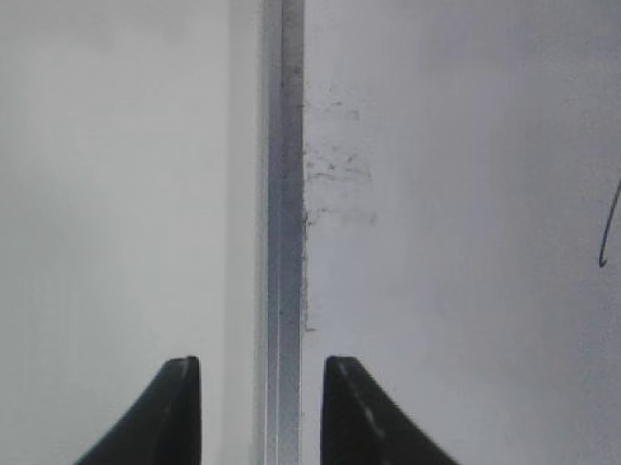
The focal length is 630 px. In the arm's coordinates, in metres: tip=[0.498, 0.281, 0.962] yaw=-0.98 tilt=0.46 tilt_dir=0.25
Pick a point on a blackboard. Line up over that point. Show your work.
Blackboard: pixel (455, 271)
Going straight down, the gripper lands at: (198, 340)
Offset right in the image ≈ 0.119 m
Offset up in the image ≈ 0.032 m
Image right, in the arm's axes = (cos(yaw), sin(yaw)) = (cos(-0.98), sin(-0.98)) = (0.557, -0.830)
Image up, in the arm's axes = (-sin(yaw), cos(yaw)) = (0.830, 0.557)
Move = offset right × image right + offset up × image up = 0.119 × (0.557, -0.830) + 0.032 × (0.830, 0.557) = (0.093, -0.081) m
Goal = tip + move = (0.498, 0.281) + (0.093, -0.081) = (0.591, 0.200) m
Length of the move = √(0.093² + (-0.081)²) = 0.123 m
Lined up to begin with (within 0.02 m)? 0.123 ≥ 0.02, so no
